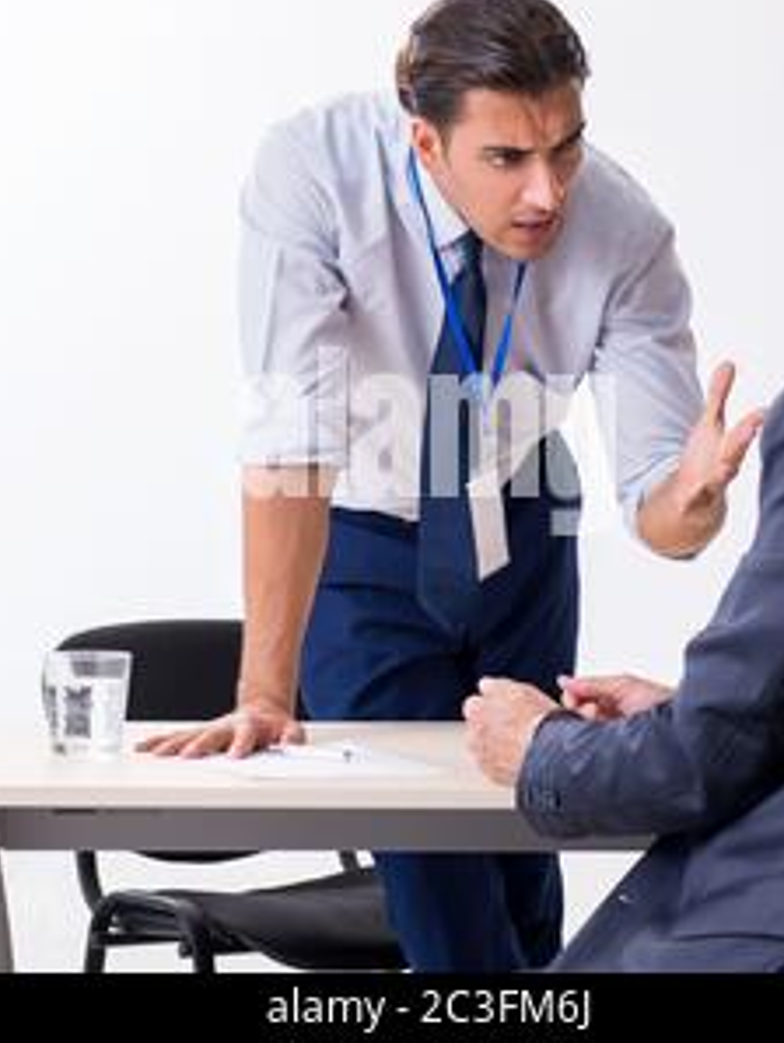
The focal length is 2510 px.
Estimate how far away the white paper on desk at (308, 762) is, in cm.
235.7
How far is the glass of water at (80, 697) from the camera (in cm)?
245.1
